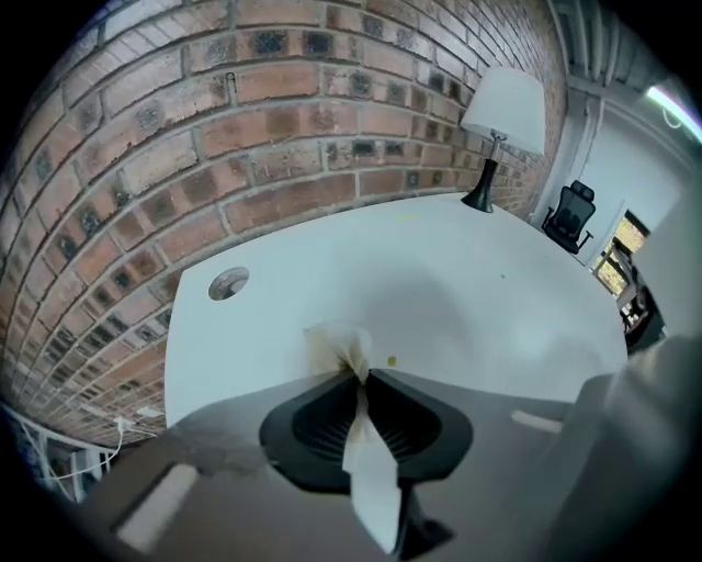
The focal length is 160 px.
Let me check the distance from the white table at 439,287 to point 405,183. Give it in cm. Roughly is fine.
30 cm

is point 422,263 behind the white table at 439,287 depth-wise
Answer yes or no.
yes

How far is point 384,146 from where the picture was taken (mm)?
260 mm

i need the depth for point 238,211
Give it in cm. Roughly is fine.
21 cm

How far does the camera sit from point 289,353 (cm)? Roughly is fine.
13 cm

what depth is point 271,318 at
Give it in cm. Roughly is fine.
15 cm

